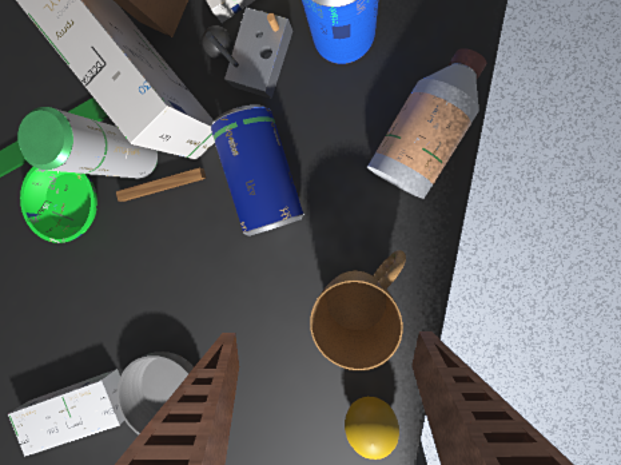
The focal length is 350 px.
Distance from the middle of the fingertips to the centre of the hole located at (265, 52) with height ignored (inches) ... 8.7 inches
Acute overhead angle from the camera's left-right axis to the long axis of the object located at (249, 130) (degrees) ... 72 degrees
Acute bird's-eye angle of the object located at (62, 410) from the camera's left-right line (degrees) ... 22 degrees
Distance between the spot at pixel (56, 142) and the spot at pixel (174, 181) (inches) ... 5.1 inches
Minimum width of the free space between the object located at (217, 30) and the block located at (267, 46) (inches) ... 0.4 inches
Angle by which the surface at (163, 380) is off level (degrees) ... 0 degrees
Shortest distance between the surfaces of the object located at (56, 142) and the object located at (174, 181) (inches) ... 0.4 inches
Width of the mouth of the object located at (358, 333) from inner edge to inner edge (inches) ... 3.1 inches
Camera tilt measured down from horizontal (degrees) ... 80 degrees
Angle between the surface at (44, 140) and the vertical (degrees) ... 90 degrees
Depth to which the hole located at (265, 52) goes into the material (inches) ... 0.6 inches
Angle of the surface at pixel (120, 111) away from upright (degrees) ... 90 degrees
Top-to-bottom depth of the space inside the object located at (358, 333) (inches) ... 2.9 inches
